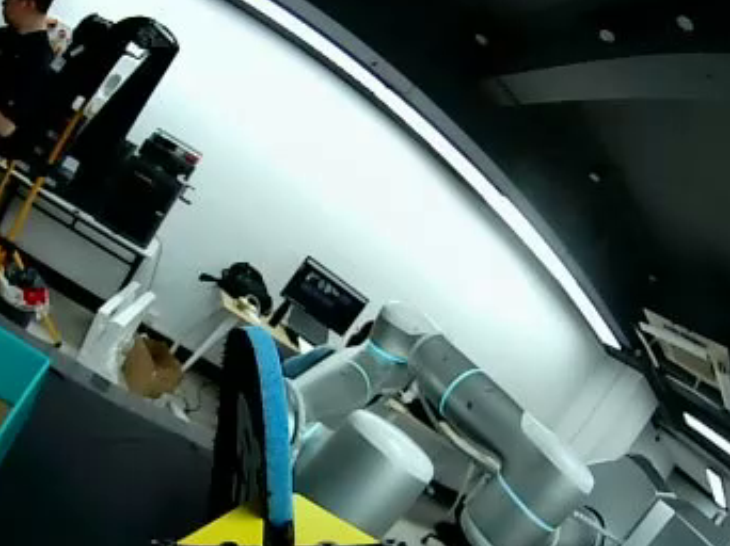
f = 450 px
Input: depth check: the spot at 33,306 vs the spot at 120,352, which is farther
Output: spot at 120,352
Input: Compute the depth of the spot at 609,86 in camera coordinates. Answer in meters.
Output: 2.00
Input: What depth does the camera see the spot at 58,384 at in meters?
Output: 0.79
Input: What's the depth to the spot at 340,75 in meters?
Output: 3.09
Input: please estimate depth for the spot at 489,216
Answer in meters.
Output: 3.74
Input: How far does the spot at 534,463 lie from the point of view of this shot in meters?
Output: 0.52
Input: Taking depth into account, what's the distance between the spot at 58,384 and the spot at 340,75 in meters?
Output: 2.90
